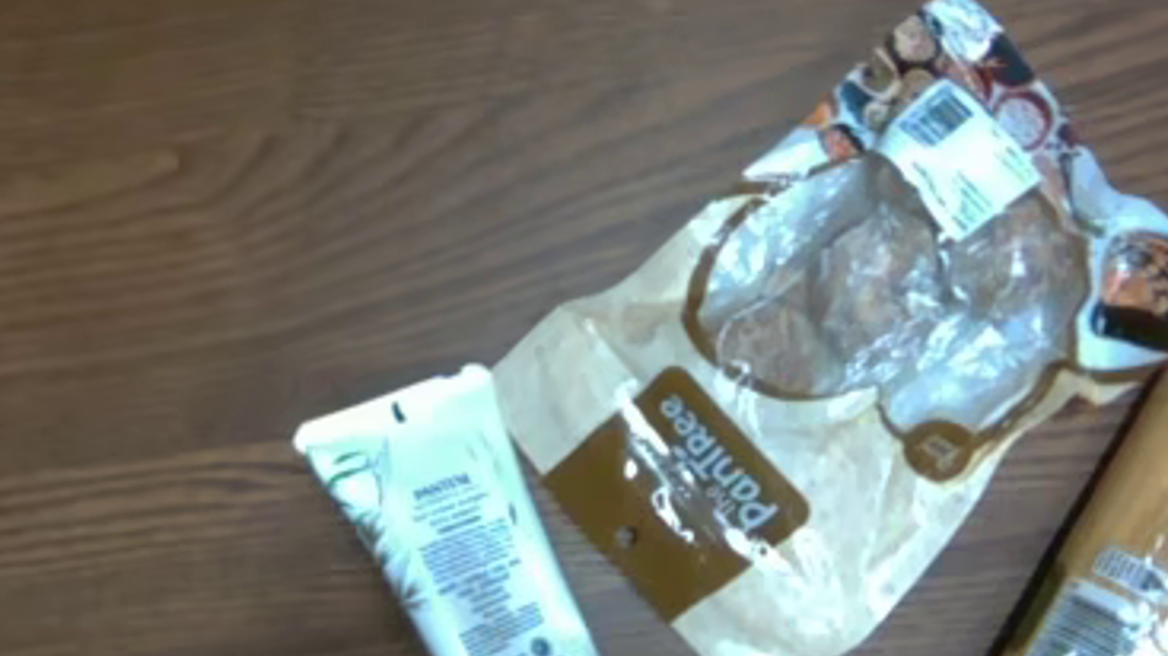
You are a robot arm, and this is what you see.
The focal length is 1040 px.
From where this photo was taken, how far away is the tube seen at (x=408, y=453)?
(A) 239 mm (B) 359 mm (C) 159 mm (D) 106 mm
B
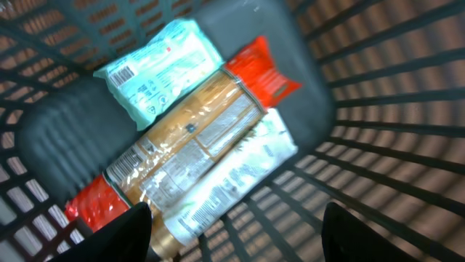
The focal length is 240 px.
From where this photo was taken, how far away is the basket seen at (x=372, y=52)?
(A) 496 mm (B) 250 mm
B
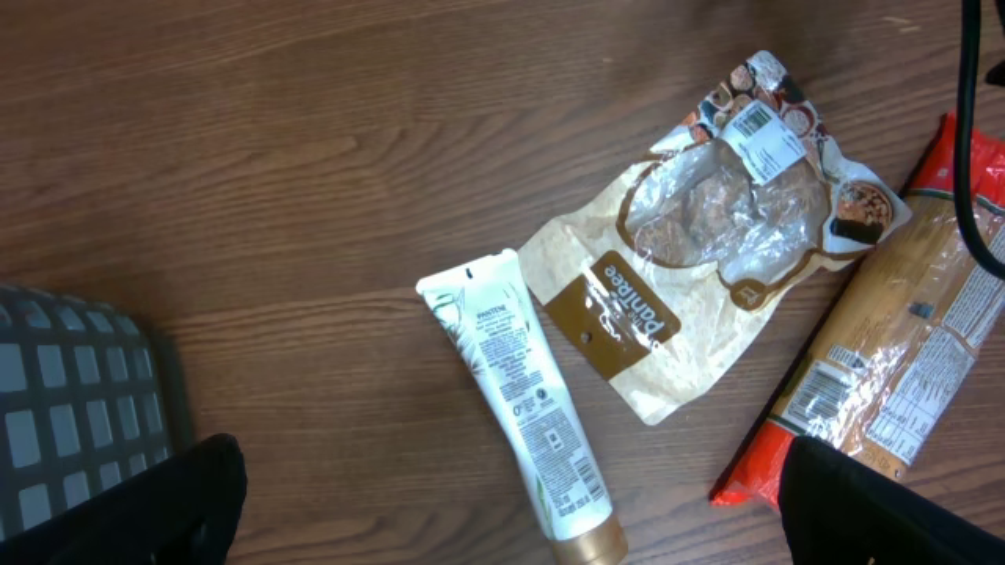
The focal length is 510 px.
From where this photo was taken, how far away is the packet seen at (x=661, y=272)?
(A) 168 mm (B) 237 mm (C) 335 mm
C
